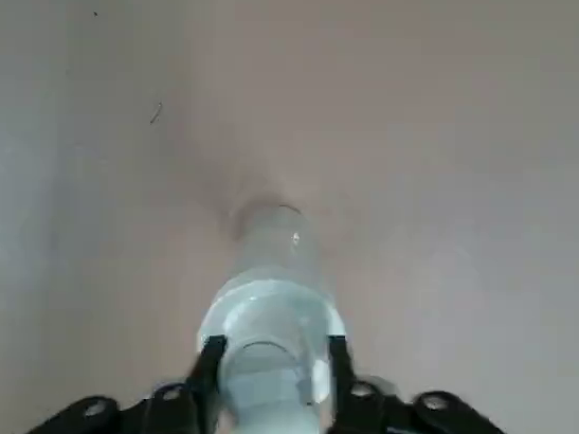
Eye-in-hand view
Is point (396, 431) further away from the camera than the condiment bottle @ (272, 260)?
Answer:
no
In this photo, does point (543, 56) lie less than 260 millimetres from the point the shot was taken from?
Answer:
no
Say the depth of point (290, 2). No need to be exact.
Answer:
Roughly 344 millimetres.
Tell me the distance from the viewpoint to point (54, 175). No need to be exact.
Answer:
372 millimetres or so.
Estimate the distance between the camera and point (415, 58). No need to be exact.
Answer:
Roughly 350 millimetres.
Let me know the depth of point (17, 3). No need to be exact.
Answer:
349 millimetres.
